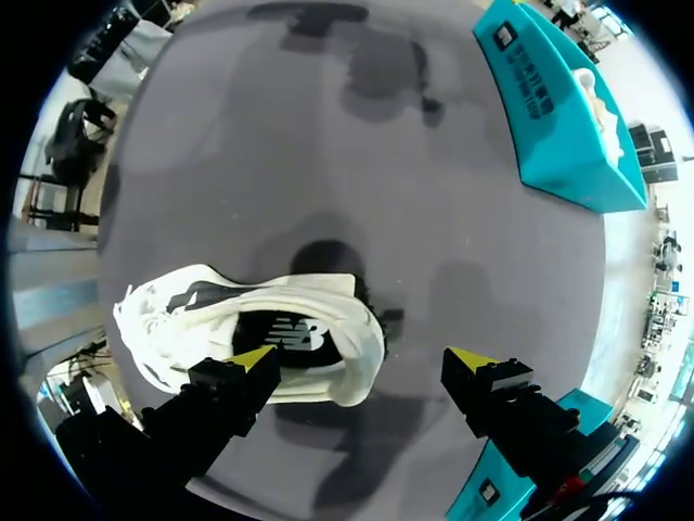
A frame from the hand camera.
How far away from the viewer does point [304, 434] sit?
~8.8 in

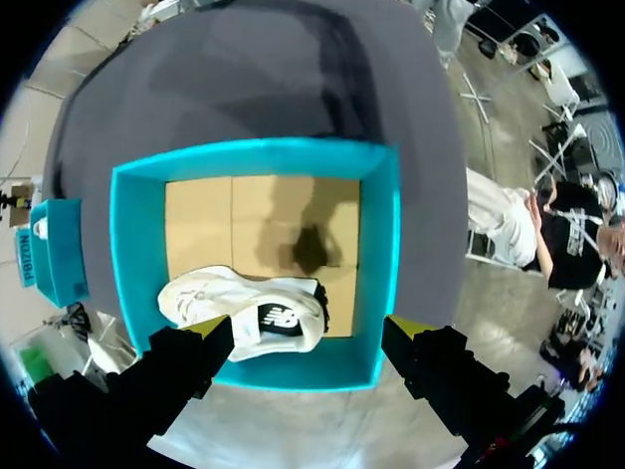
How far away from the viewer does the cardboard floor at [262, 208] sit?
~13.2 in

